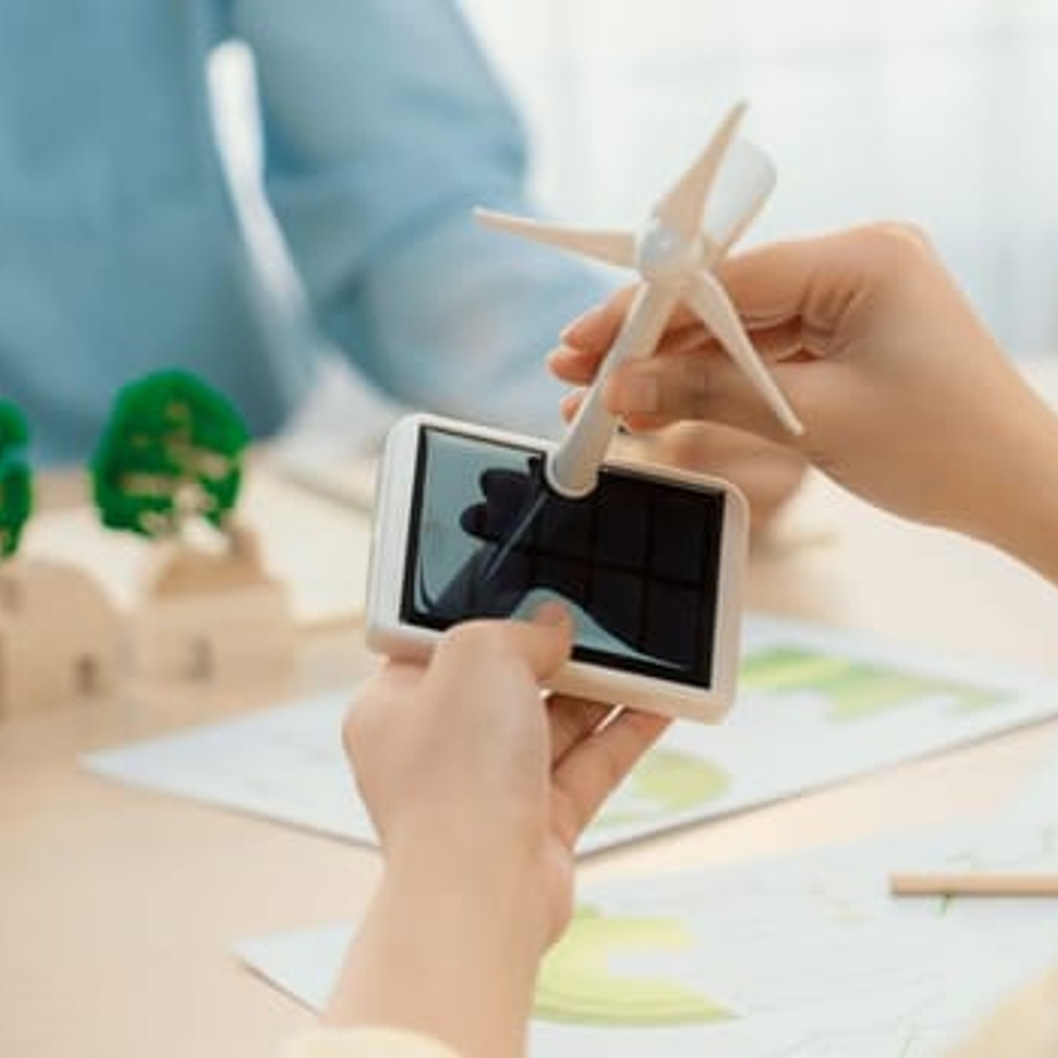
line length the wind turbine model near x=666, y=282 to the pencil near x=986, y=884 ... 0.25 metres
line length point x=684, y=536 to point x=603, y=542 ... 0.03 metres
line length point x=587, y=497 to point x=941, y=334 ... 0.14 metres
